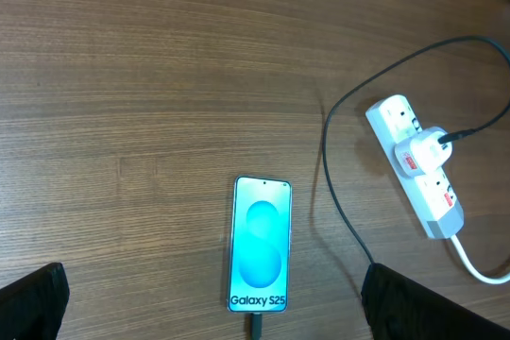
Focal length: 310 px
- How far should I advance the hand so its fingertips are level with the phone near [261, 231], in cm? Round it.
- 21 cm.
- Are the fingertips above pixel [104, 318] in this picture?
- Yes.
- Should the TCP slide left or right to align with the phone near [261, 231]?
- Right.
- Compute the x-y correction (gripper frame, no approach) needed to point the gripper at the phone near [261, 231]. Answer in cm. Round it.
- Right by 5 cm, down by 14 cm.
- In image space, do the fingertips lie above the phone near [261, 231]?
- No.
